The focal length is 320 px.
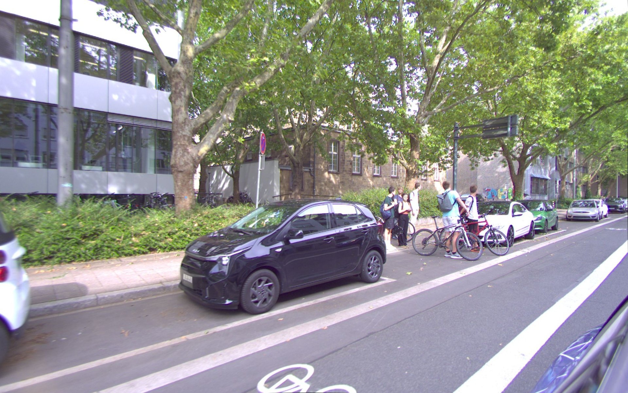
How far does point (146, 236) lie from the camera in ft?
23.3

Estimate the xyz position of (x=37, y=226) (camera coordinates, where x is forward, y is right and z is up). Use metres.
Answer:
(6.14, -5.15, -0.61)

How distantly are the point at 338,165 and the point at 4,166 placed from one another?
989 inches

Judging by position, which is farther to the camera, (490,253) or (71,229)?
(490,253)

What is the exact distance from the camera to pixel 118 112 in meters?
17.9

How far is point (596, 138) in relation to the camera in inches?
1161

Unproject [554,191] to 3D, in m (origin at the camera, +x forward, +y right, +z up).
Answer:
(49.91, 37.60, 0.16)

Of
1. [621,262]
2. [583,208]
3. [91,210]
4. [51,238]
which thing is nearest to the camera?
[51,238]

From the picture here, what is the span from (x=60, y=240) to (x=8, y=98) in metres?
14.2

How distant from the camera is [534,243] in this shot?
10479 mm

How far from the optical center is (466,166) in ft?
155

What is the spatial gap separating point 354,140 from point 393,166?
799 centimetres

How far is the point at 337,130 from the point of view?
3286 centimetres

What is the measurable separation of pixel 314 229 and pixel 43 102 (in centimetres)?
1709

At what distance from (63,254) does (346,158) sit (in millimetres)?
29398

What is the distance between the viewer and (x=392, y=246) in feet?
31.7

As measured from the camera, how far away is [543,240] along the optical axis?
444 inches

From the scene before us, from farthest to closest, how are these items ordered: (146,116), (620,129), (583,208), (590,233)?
(620,129), (583,208), (146,116), (590,233)

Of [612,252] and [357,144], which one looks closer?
[612,252]

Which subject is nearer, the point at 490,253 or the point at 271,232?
the point at 271,232

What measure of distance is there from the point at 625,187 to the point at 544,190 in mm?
43762

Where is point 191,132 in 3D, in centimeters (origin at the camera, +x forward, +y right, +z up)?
(842, -307, 150)

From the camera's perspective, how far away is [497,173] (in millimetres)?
44061
